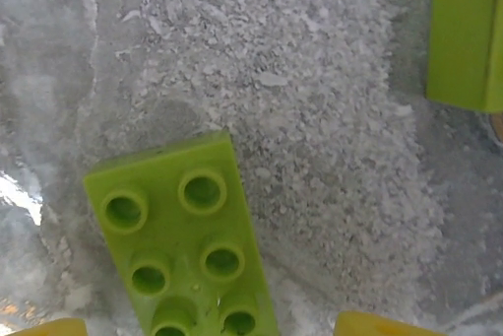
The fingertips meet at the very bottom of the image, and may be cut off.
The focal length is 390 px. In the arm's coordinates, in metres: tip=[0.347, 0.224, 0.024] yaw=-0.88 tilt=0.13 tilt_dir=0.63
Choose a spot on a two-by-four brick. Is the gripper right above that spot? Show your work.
Two-by-four brick: at (185, 285)
Going straight down, the gripper lands at: (210, 332)
Gap right in the picture ≈ -0.006 m
Gap up in the picture ≈ 0.015 m
Picture right, in the arm's axes = (cos(yaw), sin(yaw)) = (cos(-0.88), sin(-0.88)) = (0.637, -0.771)
Picture up, in the arm's axes = (-sin(yaw), cos(yaw)) = (0.771, 0.637)
Move = gap right × picture right + gap up × picture up = -0.006 × (0.637, -0.771) + 0.015 × (0.771, 0.637) = (0.008, 0.014) m
New position = tip + move = (0.347, 0.224) + (0.008, 0.014) = (0.355, 0.238) m
Length of the move = √(0.008² + 0.014²) = 0.016 m
Lined up (within 0.02 m)? 0.016 < 0.02, so yes
